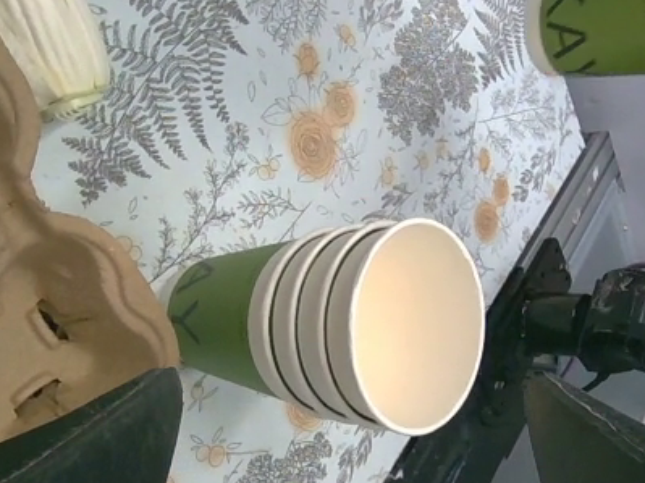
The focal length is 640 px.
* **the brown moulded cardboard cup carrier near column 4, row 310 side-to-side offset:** 15 centimetres to the left.
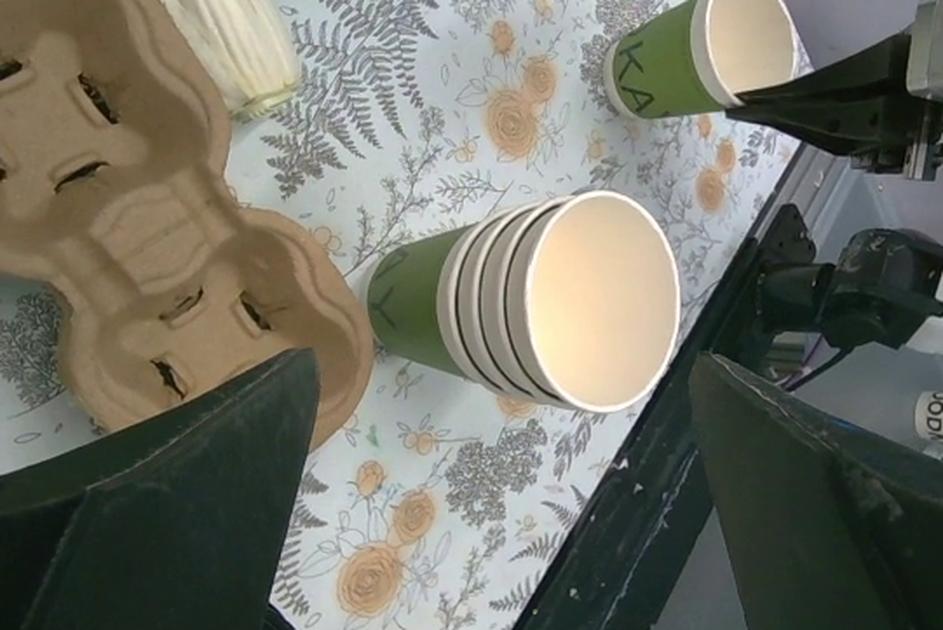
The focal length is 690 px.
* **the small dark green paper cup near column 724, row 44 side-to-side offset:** 14 centimetres to the right.
